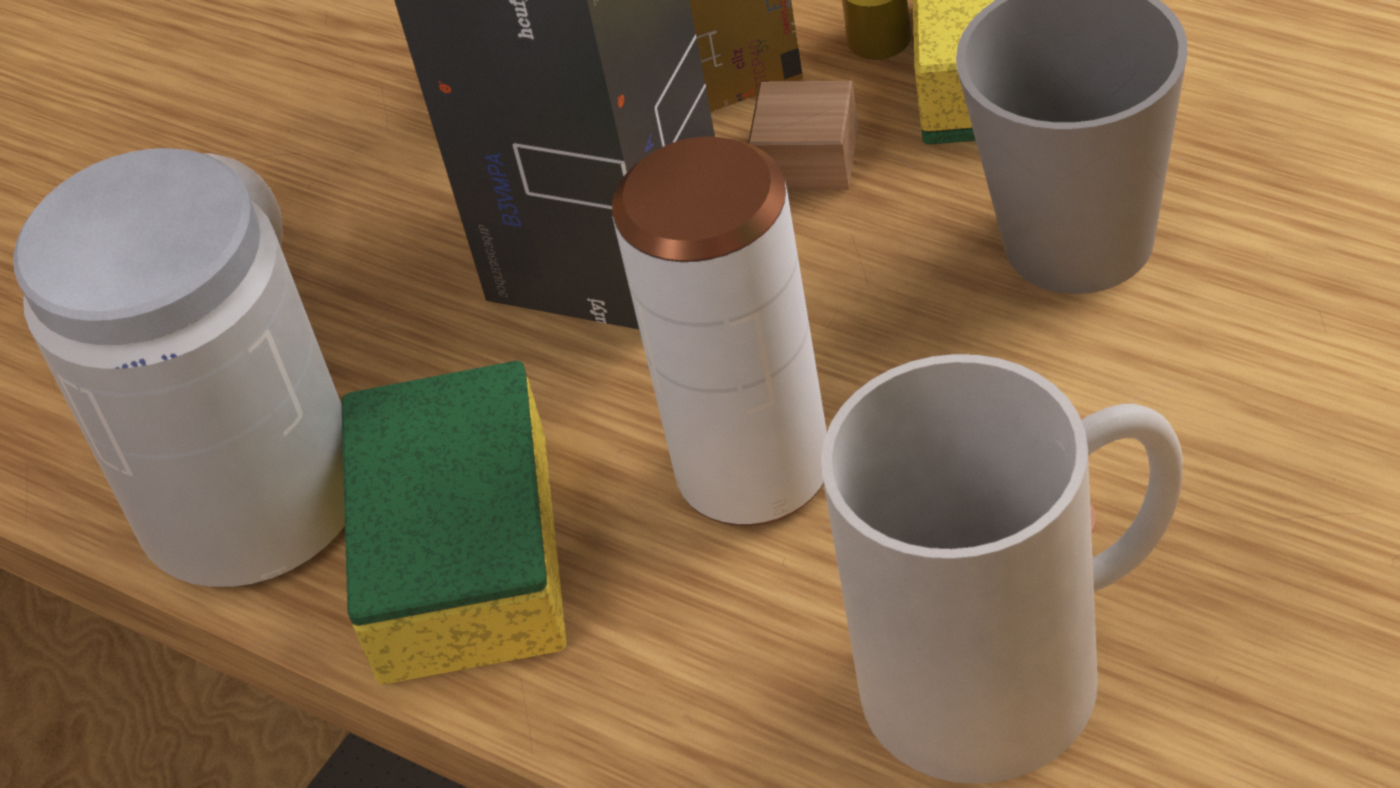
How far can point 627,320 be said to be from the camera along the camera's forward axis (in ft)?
2.873

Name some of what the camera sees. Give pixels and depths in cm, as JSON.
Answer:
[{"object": "jar", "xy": [187, 363], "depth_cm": 74.0}, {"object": "sponge", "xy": [449, 524], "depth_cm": 77.8}]

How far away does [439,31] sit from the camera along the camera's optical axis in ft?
2.613

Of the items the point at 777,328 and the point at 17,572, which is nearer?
the point at 777,328

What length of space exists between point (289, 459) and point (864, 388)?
8.11 inches

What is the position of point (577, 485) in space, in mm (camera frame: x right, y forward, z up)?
(-42, 833, -31)

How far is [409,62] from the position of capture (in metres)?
0.999

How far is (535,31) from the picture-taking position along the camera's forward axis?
779 millimetres

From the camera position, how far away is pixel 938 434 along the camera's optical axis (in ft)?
2.358

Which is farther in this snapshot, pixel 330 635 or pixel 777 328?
pixel 330 635

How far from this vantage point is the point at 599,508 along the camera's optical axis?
2.707ft

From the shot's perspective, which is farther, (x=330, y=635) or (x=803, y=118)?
(x=803, y=118)

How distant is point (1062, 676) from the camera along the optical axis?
0.706m

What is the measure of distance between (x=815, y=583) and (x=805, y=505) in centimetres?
3.3

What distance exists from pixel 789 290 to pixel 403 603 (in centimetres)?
15.6

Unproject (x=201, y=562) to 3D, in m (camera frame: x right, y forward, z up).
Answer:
(-0.166, 0.809, -0.056)

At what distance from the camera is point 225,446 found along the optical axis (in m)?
0.769

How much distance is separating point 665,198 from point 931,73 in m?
0.202
